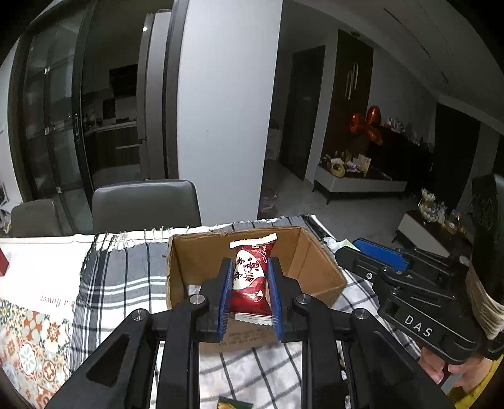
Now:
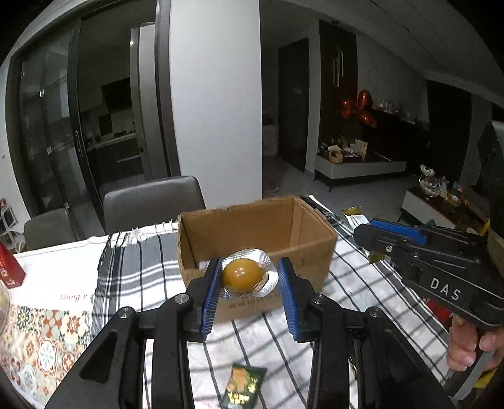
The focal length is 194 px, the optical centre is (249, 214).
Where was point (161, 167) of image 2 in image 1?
[158, 161]
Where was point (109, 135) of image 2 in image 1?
[111, 120]
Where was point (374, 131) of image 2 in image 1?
[379, 149]
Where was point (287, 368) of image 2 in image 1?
[274, 405]
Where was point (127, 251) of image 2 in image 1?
[112, 257]
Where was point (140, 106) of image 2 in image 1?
[144, 96]
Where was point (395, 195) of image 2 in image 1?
[392, 216]
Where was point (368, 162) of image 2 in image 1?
[369, 179]
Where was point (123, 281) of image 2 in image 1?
[106, 291]
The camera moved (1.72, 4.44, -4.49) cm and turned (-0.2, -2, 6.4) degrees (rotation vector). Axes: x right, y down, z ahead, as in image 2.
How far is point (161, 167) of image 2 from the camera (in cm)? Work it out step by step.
In image 1: (158, 161)
Lens distortion: too large to triangulate
Estimated depth ≈ 129.5 cm
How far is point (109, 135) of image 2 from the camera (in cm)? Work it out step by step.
In image 1: (111, 120)
Lens distortion: too large to triangulate
Estimated depth ≈ 260.4 cm
